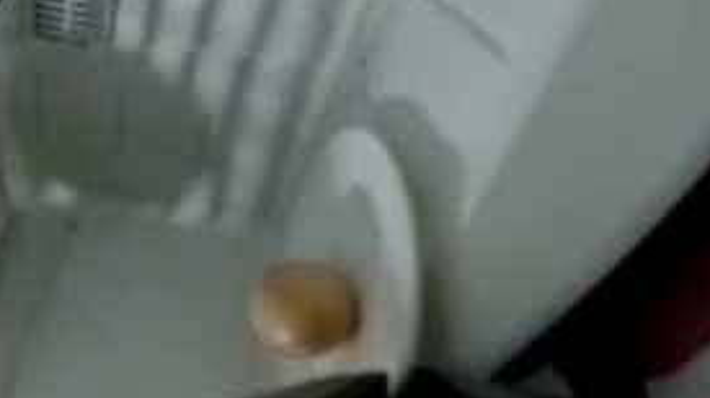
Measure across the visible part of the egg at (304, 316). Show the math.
True size ~ 4.1 cm
Endpoints: (304, 262), (304, 357)
Size in pixels = 357 - 262 = 95 px
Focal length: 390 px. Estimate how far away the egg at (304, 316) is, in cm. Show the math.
Distance = focal length * true size / size in pixels = 390 * 4.1 / 95 = 16.8 cm
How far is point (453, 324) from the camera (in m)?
0.124
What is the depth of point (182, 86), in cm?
22.7
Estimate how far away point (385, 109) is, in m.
0.178
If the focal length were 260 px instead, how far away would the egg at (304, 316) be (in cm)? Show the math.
Distance = focal length * true size / size in pixels = 260 * 4.1 / 95 = 11.2 cm
